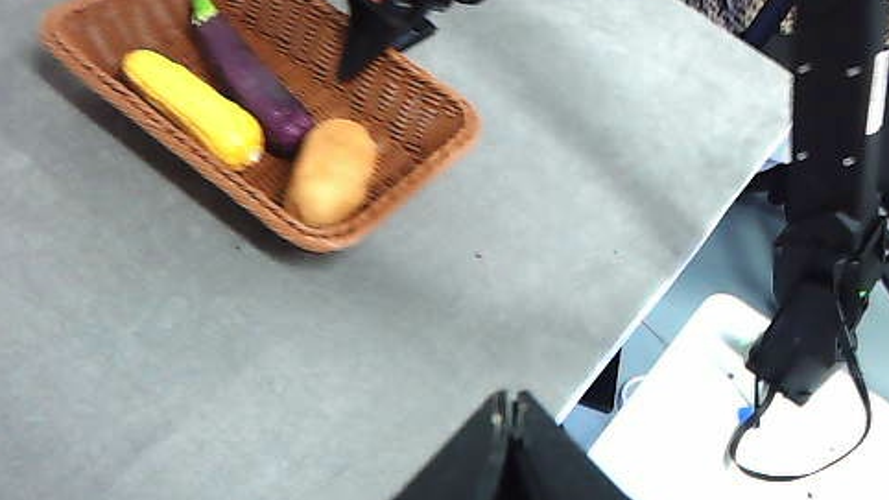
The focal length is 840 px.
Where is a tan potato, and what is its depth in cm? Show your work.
Pixel: (334, 168)
Edges: (293, 160), (370, 186)
Size in the image = √((370 − 293)² + (186 − 160)²) = 81 px
Physical size ≈ 5.9 cm
Distance = focal length × physical size ÷ size in the image = 840 × 5.9 ÷ 81 = 61.2 cm
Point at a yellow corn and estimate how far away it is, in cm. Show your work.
Pixel: (194, 109)
Edges: (124, 57), (260, 155)
Size in the image = √((260 − 124)² + (155 − 57)²) = 168 px
Physical size ≈ 11.7 cm
Distance = focal length × physical size ÷ size in the image = 840 × 11.7 ÷ 168 = 58.5 cm
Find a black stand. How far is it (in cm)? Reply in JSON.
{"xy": [827, 82], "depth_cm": 52.9}
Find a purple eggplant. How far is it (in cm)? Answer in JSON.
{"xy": [248, 78], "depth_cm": 64.6}
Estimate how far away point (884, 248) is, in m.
0.59
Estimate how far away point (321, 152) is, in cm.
61.8
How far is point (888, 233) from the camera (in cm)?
60.0
